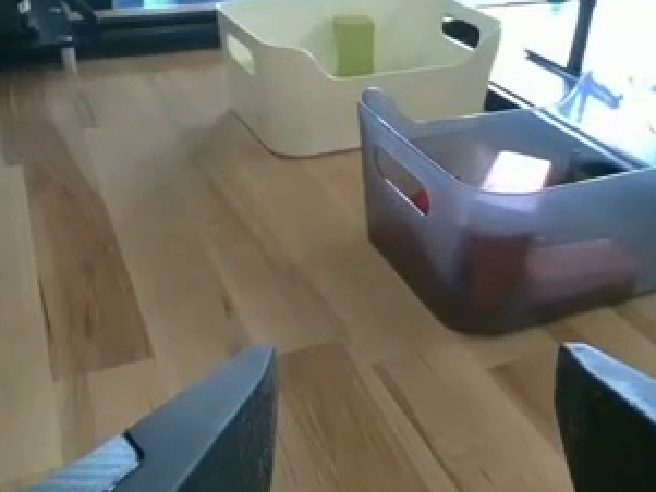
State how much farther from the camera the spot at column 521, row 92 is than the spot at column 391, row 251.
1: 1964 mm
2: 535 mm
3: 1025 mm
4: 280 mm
4: 280 mm
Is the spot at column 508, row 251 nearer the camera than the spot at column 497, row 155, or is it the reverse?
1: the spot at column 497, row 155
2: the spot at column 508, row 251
2: the spot at column 508, row 251
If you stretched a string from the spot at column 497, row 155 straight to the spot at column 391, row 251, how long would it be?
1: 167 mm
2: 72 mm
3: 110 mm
3: 110 mm
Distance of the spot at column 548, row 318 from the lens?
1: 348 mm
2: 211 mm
1: 348 mm
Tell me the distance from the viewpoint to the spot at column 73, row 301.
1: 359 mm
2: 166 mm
1: 359 mm
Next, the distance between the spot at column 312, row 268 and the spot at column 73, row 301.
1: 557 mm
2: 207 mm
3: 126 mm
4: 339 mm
3: 126 mm
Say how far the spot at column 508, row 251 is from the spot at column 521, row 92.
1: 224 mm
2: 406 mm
2: 406 mm
